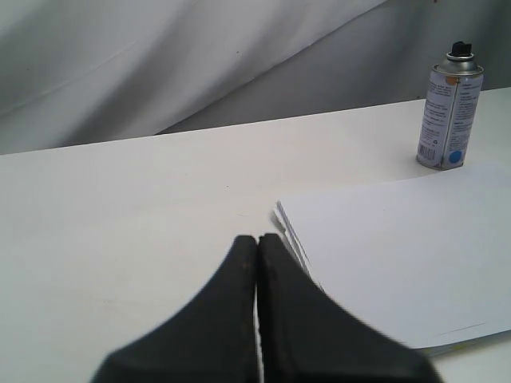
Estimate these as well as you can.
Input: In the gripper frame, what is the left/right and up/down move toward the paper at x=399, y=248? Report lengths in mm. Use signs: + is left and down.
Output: [-146, 140]
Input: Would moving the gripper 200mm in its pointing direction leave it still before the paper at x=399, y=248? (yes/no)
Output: yes
